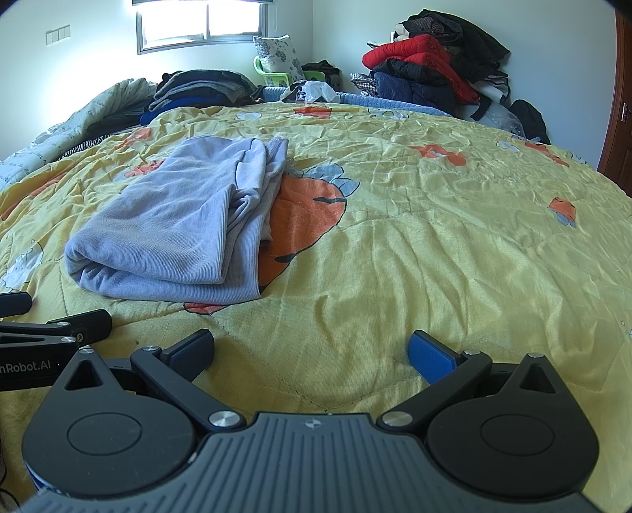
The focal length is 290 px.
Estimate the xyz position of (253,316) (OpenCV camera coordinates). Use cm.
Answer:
(-3.2, 2.9, 16.1)

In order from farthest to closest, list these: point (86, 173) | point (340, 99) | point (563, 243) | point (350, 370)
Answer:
point (340, 99) > point (86, 173) > point (563, 243) > point (350, 370)

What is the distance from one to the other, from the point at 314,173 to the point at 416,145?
0.695 ft

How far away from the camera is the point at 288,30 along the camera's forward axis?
202.7cm

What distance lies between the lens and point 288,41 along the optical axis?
1.83m

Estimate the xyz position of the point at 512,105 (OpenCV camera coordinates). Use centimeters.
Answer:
(133.4, -105.9, 140.5)

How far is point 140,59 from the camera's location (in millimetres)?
1375

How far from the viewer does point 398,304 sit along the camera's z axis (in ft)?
0.54

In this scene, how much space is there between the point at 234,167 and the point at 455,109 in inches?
60.55

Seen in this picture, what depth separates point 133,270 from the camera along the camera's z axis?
152mm

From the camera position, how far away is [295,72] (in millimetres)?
1886

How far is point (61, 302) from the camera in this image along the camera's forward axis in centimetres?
15.9

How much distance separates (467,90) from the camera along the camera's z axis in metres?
1.27

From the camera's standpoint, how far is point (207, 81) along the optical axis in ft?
2.03

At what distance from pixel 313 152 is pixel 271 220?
17.7 centimetres

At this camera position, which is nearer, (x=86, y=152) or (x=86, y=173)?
(x=86, y=173)

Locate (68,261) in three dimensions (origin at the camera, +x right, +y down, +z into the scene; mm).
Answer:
(-168, -3, 152)

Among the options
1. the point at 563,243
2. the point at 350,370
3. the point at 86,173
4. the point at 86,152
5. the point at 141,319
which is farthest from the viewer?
the point at 86,152

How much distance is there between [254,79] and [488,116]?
5.736 feet

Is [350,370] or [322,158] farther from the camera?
[322,158]

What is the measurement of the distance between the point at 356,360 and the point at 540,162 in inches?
23.38

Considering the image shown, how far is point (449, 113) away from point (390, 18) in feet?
4.01

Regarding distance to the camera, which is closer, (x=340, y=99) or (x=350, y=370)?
(x=350, y=370)
